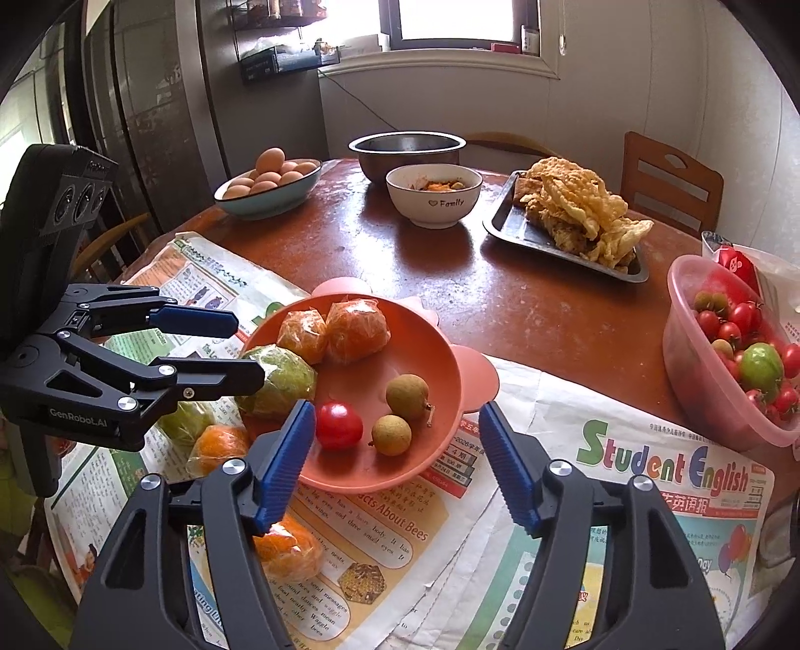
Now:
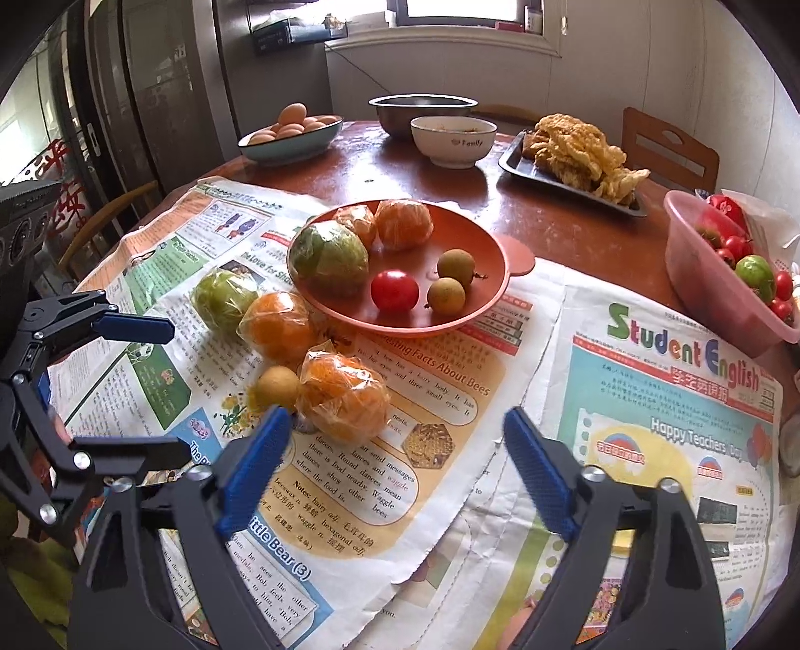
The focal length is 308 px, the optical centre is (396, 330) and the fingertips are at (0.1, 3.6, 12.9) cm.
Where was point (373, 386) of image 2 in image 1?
[297, 555]
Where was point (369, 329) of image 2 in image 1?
[306, 480]
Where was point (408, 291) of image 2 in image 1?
[351, 430]
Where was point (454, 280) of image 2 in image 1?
[399, 418]
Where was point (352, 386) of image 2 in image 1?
[278, 553]
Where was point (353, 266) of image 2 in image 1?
[292, 400]
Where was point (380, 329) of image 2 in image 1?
[316, 482]
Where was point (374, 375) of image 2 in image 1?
[303, 537]
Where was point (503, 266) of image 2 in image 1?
[458, 397]
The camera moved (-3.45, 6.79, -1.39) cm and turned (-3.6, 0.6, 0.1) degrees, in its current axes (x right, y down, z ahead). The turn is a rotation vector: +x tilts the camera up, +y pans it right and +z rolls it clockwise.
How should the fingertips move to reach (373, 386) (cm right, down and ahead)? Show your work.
Same point in image 1: (297, 555)
Lens distortion: too large to triangulate
Depth by eye ≈ 12.1 cm
Right of the camera = (x - centre x) · depth / focal length = (373 - 396) · 12.1 / 308 = -0.9 cm
Down from the camera = (y - centre y) · depth / focal length = (386 - 330) · 12.1 / 308 = 2.2 cm
From the fingertips = (right, down, depth) - fingertips = (-0.9, 2.2, 12.1) - (0.1, 3.6, 12.9) = (-1.0, -1.4, -0.8) cm
Between the fingers? maybe
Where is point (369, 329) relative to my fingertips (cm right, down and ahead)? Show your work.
Same point in image 1: (306, 480)
Lens distortion: too large to triangulate
Depth by eye ≈ 15.4 cm
Right of the camera = (x - centre x) · depth / focal length = (369 - 396) · 15.4 / 308 = -1.4 cm
Down from the camera = (y - centre y) · depth / focal length = (329 - 330) · 15.4 / 308 = -0.1 cm
From the fingertips = (right, down, depth) - fingertips = (-1.4, -0.1, 15.4) - (0.1, 3.6, 12.9) = (-1.5, -3.7, 2.5) cm
Between the fingers? no
